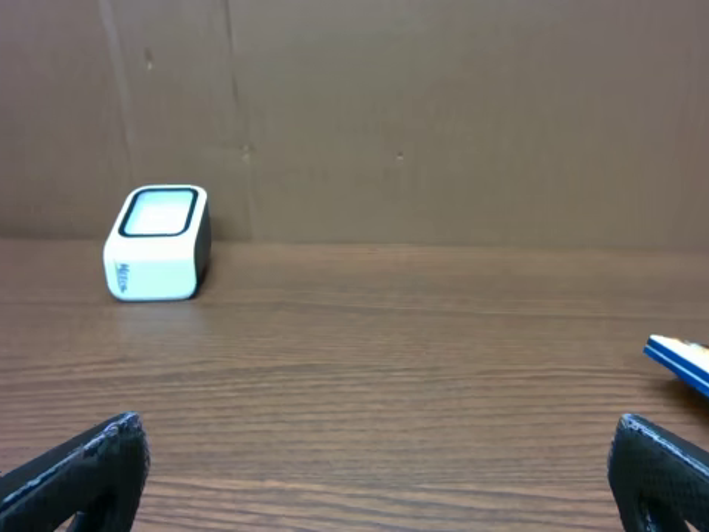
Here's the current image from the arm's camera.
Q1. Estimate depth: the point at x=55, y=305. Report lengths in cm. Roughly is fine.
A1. 51

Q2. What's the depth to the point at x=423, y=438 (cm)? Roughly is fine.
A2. 34

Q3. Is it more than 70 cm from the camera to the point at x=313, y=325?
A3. No.

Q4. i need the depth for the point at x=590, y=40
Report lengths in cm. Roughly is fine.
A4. 53

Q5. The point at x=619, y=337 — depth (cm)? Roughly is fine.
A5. 45

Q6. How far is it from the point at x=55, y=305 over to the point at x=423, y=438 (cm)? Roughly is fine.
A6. 40

